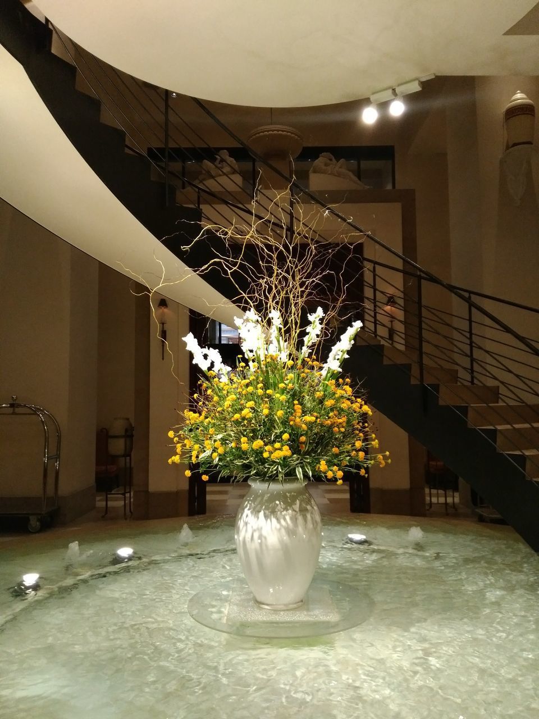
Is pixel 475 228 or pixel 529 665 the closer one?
pixel 529 665

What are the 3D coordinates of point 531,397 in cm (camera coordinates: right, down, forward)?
(245, 35, 549)

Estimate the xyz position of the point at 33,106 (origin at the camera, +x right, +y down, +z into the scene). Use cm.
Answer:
(-115, -123, 286)

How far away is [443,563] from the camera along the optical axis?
3275 mm

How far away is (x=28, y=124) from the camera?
9.77 feet

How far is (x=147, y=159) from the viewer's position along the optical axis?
3.96 metres

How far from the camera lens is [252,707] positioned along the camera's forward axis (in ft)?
5.76

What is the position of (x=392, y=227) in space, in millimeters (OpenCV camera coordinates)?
(1426, -1523, 6785)

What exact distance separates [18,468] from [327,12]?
5.32m

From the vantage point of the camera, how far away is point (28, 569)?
3.13m

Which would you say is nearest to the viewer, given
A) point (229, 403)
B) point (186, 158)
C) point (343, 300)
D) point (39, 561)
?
point (229, 403)

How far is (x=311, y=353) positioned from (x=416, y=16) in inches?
97.9

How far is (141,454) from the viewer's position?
6656mm

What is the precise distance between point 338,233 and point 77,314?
314cm

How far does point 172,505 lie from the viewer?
6.57 meters

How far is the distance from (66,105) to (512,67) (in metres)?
3.08

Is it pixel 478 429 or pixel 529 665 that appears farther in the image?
pixel 478 429

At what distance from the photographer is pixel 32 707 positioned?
175 centimetres

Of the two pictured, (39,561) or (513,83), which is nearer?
(39,561)

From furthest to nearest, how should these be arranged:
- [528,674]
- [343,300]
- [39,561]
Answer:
[343,300], [39,561], [528,674]

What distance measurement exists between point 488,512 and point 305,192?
383 centimetres

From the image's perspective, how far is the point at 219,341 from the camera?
9.12 meters

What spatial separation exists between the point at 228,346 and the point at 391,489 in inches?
141
